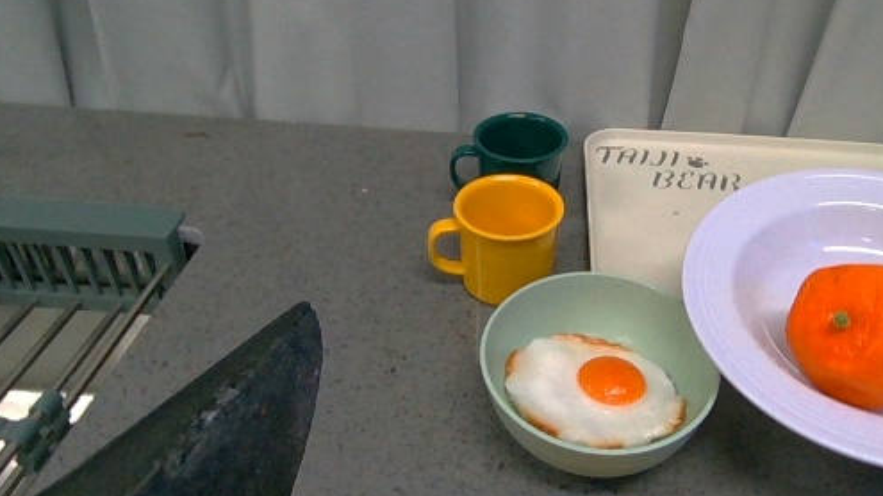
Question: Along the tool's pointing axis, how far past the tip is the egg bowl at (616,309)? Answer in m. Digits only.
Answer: 0.284

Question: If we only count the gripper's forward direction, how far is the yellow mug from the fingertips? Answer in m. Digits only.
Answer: 0.373

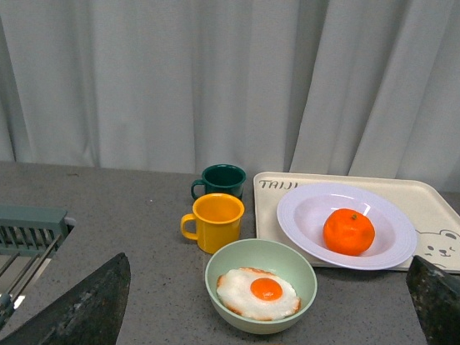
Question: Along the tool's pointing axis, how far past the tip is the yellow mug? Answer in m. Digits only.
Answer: 0.375

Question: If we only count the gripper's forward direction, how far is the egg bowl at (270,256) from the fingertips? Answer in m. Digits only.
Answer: 0.285

